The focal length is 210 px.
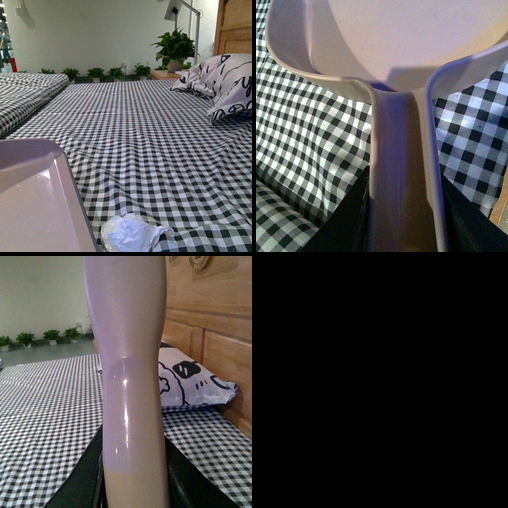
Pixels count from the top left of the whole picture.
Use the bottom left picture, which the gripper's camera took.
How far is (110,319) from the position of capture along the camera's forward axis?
0.092 m

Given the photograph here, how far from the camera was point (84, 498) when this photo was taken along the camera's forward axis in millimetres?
62

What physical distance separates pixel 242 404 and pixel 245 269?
0.351 m

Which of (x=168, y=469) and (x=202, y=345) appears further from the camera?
(x=202, y=345)

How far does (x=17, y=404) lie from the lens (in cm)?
87.6

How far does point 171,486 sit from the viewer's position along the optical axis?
74 millimetres

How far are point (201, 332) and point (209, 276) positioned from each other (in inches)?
7.01

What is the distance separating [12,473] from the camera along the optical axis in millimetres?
518

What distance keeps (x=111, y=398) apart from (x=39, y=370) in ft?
4.239

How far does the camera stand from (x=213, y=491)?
0.063 metres

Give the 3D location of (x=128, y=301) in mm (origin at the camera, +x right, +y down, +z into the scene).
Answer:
(1, -35, 91)

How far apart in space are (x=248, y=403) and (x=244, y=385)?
0.048 m

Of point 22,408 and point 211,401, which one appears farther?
point 22,408

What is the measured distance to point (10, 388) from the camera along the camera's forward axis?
1052 mm

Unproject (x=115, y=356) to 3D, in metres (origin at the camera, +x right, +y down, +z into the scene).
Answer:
(-0.004, -0.011, 0.088)

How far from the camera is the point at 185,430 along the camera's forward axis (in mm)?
625

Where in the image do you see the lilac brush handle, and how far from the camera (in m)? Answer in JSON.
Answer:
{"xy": [128, 361], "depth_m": 0.085}

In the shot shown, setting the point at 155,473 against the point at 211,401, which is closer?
the point at 155,473
